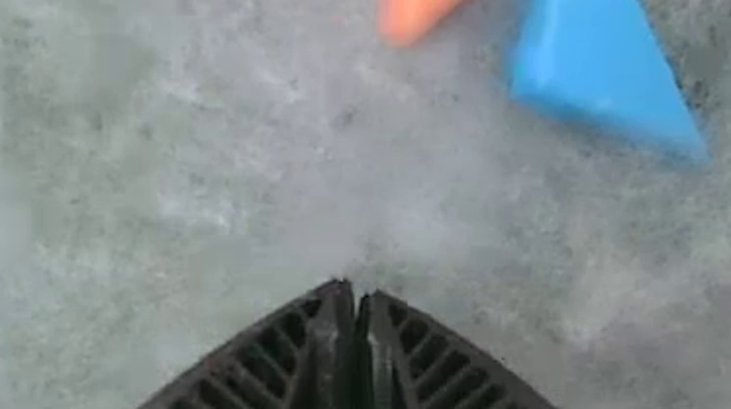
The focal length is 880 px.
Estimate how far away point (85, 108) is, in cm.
12.2
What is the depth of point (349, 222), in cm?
13.1
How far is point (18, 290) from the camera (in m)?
0.120
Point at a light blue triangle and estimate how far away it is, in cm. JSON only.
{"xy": [584, 45], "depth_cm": 13.1}
